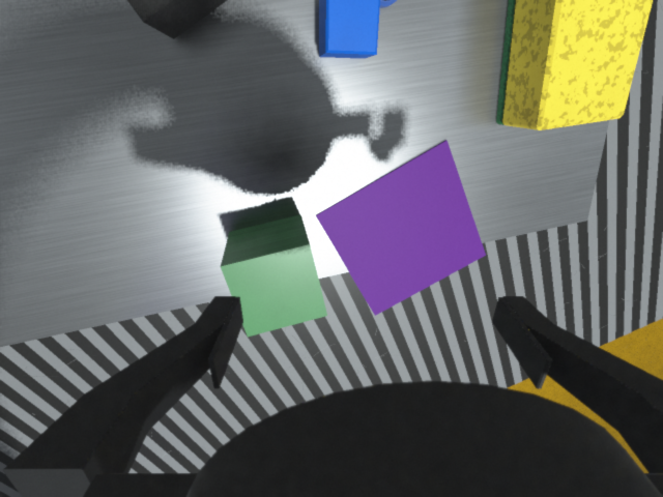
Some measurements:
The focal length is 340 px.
Input: Distance between end-effector fingertips and the tile @ (405, 229)?
A) 134 mm B) 92 mm C) 196 mm D) 286 mm
Output: A
Input: What is the depth gap between the gripper fingertips and the sponge @ (569, 61), along the approach direction only?
A) 47 mm B) 103 mm C) 222 mm
Output: B
Input: Tell me the gap between the fingertips and the cube @ (348, 28).
A) 68 mm B) 196 mm C) 138 mm D) 97 mm
Output: C
